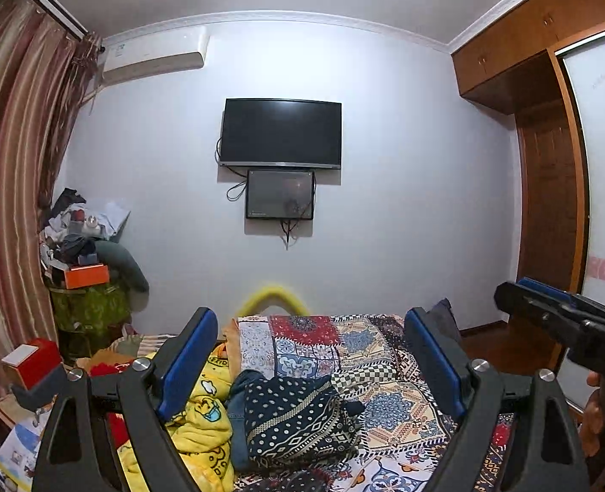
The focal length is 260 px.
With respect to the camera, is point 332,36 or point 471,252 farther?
point 471,252

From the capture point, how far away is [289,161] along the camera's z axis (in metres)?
1.44

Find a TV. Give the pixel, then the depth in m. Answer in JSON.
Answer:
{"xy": [280, 134], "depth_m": 1.414}

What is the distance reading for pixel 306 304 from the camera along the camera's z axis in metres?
1.62

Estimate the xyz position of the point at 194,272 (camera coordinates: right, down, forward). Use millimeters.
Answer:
(-670, 161, 1514)

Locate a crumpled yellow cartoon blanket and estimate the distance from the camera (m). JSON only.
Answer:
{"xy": [199, 426], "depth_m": 0.390}

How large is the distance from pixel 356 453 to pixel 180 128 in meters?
1.75

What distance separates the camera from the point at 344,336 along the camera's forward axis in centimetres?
86.8

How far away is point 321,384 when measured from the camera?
549mm

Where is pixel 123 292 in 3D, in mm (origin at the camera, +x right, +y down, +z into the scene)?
(-1117, 295, 1338)

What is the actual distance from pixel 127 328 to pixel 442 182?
2.35 meters

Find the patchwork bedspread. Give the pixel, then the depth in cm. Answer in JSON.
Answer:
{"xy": [399, 409], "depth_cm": 47.8}

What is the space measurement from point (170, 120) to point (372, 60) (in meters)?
1.44

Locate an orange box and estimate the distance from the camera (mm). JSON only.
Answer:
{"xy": [86, 275], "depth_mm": 982}

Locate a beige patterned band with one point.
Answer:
[280, 418]

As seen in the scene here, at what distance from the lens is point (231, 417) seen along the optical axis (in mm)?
466

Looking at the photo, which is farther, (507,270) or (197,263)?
(507,270)

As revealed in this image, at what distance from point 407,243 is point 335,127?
0.88m

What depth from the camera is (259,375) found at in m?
0.60

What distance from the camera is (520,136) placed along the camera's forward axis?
1.59 metres

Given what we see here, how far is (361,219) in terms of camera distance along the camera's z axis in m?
1.60

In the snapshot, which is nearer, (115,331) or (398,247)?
(115,331)

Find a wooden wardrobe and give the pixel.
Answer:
(544, 179)
